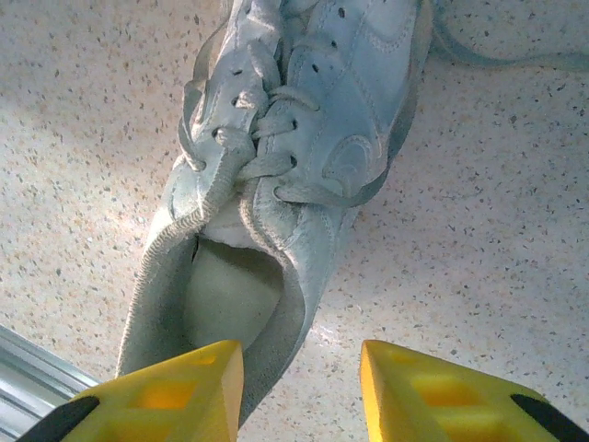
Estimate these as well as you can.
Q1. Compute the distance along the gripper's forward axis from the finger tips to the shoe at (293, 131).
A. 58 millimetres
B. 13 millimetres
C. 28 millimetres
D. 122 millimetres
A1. A

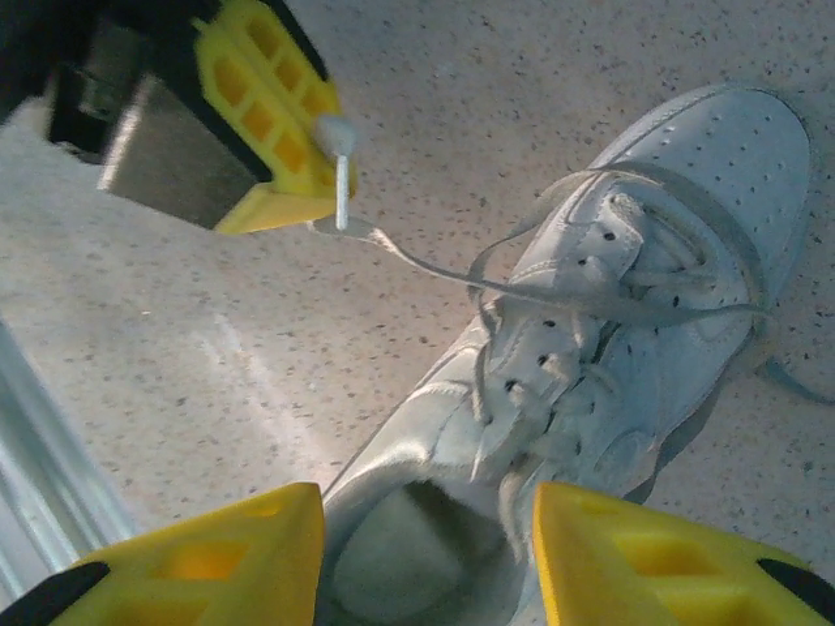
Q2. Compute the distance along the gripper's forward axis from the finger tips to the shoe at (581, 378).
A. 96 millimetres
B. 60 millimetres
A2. B

